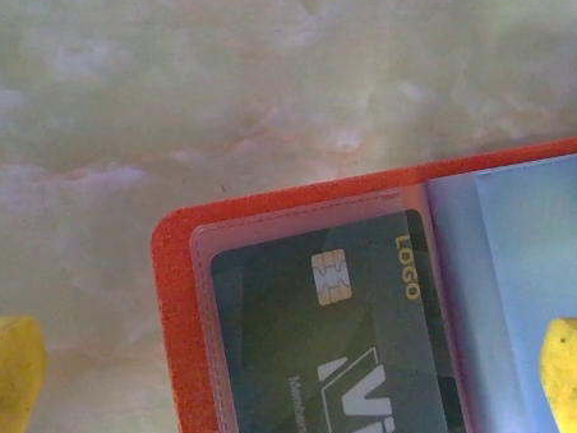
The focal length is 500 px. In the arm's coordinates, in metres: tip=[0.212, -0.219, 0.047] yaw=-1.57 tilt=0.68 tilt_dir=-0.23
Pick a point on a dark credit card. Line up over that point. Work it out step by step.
Dark credit card: pixel (331, 322)
Where the gripper would land: (281, 304)
Gap right in the picture ≈ 0.011 m
Gap up in the picture ≈ -0.004 m
Picture right, in the arm's axes = (cos(yaw), sin(yaw)) = (cos(-1.57), sin(-1.57)) = (0.001, -1.000)
Picture up, in the arm's axes = (-sin(yaw), cos(yaw)) = (1.000, 0.001)
Move = gap right × picture right + gap up × picture up = 0.011 × (0.001, -1.000) + (-0.004) × (1.000, 0.001) = (-0.004, -0.011) m
Target = tip + move = (0.212, -0.219) + (-0.004, -0.011) = (0.208, -0.230) m
Length of the move = √((-0.004)² + (-0.011)²) = 0.012 m
Lined up before moving (within 0.02 m)? 0.012 < 0.02, so yes
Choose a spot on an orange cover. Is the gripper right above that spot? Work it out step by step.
Orange cover: pixel (175, 282)
Where the gripper would land: (281, 304)
Gap right in the picture ≈ -0.022 m
Gap up in the picture ≈ 0.005 m
Picture right, in the arm's axes = (cos(yaw), sin(yaw)) = (cos(-1.57), sin(-1.57)) = (0.001, -1.000)
Picture up, in the arm's axes = (-sin(yaw), cos(yaw)) = (1.000, 0.001)
Move = gap right × picture right + gap up × picture up = -0.022 × (0.001, -1.000) + 0.005 × (1.000, 0.001) = (0.005, 0.022) m
Target = tip + move = (0.212, -0.219) + (0.005, 0.022) = (0.217, -0.197) m
Length of the move = √(0.005² + 0.022²) = 0.023 m
Lined up (within 0.02 m)? 0.023 ≥ 0.02, so no
